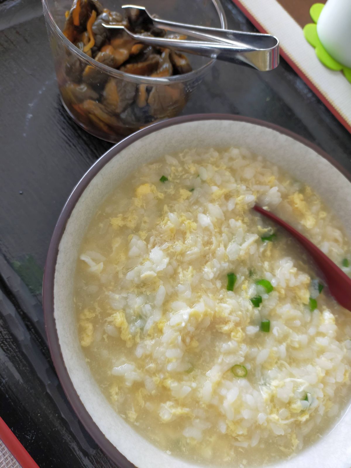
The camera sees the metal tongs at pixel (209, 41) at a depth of 36.6 centimeters.
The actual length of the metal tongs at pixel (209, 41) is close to 10.5 centimeters.
